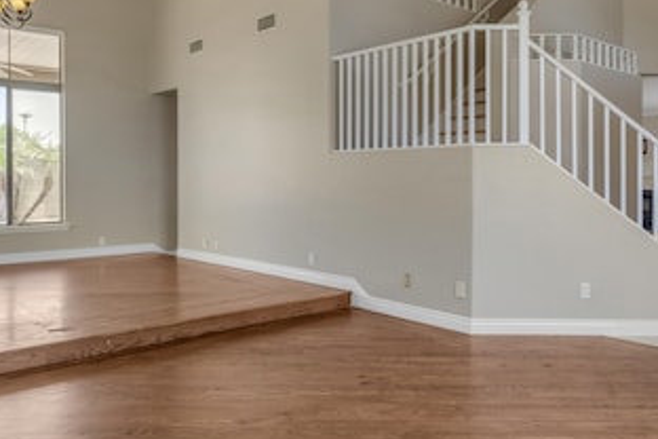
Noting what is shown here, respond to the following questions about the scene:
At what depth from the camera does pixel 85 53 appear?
8038 mm

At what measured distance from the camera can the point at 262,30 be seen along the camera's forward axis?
631cm

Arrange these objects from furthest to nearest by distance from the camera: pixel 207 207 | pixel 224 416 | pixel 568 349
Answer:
1. pixel 207 207
2. pixel 568 349
3. pixel 224 416

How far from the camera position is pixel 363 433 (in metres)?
2.84

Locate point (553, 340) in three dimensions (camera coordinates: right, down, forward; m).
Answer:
(1.66, 0.88, 4.15)

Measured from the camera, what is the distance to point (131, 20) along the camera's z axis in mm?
8291

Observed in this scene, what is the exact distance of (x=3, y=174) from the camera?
7.80m

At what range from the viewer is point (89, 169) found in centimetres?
818

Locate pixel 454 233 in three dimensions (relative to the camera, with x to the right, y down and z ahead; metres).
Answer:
(1.00, 0.10, 4.48)

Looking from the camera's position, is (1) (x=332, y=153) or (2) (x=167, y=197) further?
(2) (x=167, y=197)

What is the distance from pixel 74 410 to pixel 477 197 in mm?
2828

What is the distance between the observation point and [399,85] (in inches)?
201

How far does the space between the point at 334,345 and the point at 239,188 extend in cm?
304

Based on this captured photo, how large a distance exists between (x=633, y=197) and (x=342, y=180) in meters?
3.17

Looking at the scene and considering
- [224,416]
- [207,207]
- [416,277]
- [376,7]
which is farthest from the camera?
[207,207]

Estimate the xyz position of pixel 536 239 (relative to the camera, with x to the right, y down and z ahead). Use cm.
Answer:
(159, 15, 427)

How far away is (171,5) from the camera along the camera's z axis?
7966 millimetres

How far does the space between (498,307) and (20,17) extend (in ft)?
21.3

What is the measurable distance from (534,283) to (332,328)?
5.34 ft

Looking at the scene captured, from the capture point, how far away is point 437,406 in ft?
10.2

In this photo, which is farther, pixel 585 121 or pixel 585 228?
pixel 585 121

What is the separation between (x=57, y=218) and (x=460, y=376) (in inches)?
246
